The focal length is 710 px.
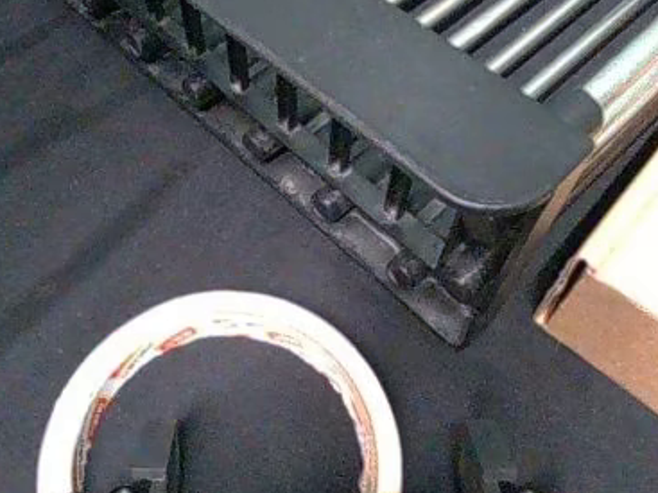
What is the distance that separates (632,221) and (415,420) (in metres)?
0.078

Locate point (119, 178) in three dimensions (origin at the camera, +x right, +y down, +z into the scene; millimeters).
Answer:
(-72, -23, 237)

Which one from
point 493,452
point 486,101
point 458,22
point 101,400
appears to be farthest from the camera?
point 458,22

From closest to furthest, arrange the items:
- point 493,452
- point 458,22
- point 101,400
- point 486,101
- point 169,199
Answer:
point 486,101, point 493,452, point 101,400, point 169,199, point 458,22

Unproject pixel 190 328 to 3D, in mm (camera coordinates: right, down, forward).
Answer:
(-40, 24, 203)

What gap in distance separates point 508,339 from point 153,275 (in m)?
0.109

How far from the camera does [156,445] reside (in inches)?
6.74

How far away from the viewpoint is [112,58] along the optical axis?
267mm

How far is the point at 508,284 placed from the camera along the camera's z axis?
17.9 centimetres

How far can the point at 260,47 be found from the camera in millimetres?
148

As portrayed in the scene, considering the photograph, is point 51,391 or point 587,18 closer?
point 51,391

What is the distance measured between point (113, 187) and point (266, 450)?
0.104m

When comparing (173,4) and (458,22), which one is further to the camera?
(458,22)

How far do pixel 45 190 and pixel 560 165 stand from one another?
0.564 ft

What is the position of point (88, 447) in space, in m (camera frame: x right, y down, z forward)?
(-0.065, 0.054, 0.189)

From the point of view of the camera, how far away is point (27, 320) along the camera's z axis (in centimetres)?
21.0

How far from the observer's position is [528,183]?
0.426 feet

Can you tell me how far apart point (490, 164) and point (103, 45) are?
0.631ft

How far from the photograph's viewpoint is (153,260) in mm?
221

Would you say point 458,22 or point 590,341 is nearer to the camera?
point 590,341

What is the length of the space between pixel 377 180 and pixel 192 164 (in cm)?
6.6

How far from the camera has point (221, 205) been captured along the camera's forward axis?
9.15 inches

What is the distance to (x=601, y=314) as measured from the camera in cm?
18.7
